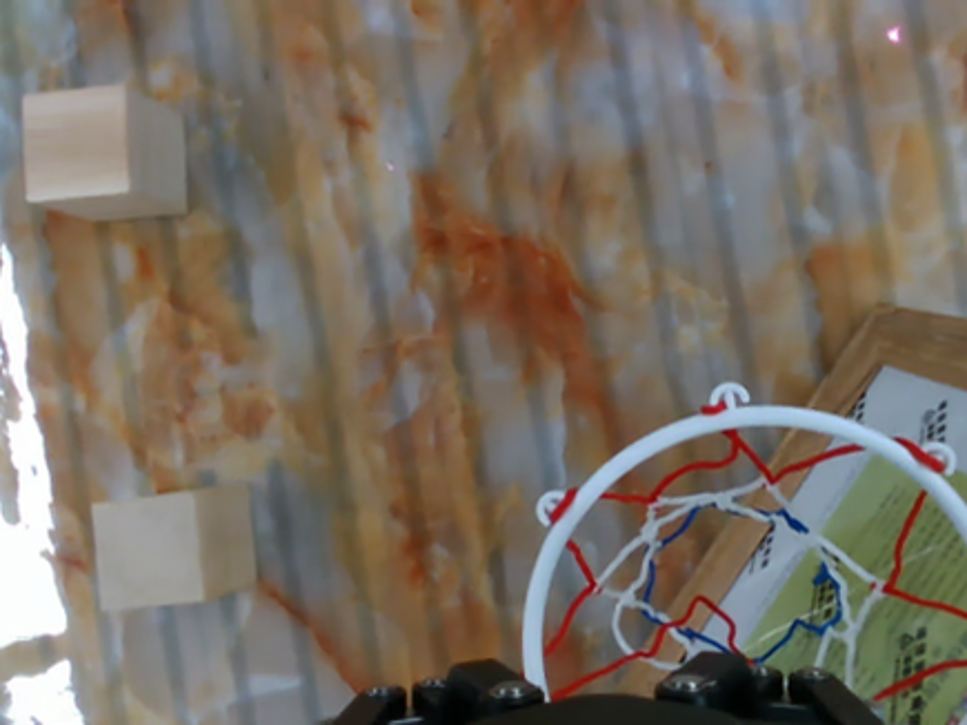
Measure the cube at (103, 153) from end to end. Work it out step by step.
Actual size: about 7.0 cm
Edge pixels: (101, 88), (107, 219)
Apparent size = sqrt((107 - 101)^2 + (219 - 88)^2) = 131 px
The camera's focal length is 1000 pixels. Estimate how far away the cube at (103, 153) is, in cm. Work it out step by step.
Depth = focal length * actual size / apparent size = 1000 * 7.0 / 131 = 53.4 cm
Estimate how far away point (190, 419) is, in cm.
59.7
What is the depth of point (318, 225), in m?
0.586
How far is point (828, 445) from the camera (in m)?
0.515
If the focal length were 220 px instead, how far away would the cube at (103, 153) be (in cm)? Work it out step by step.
Depth = focal length * actual size / apparent size = 220 * 7.0 / 131 = 11.8 cm
